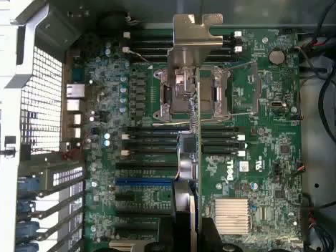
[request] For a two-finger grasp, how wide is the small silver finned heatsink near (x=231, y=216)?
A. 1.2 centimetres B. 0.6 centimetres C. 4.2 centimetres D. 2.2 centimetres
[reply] C
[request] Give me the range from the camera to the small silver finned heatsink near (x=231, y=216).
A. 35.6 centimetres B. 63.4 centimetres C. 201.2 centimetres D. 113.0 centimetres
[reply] A
